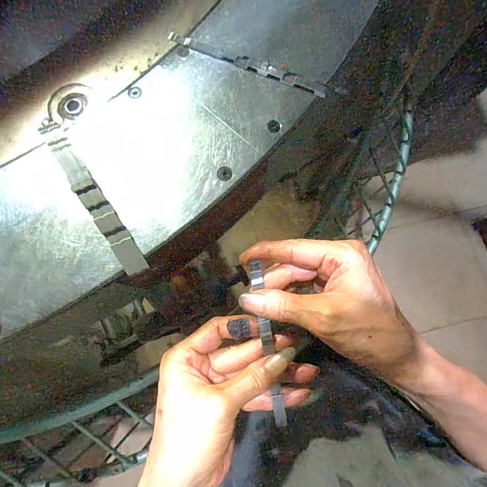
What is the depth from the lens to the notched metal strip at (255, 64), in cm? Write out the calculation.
Edge pixels: (167, 34), (343, 94)
Physical size across the view ≈ 15.2 cm
Size in pixels = √((343 − 167)² + (94 − 34)²) = 186 px
Focal length ≈ 310 px
Distance from the camera = focal length × physical size / size in pixels = 310 × 15.2 / 186 = 25.3 cm
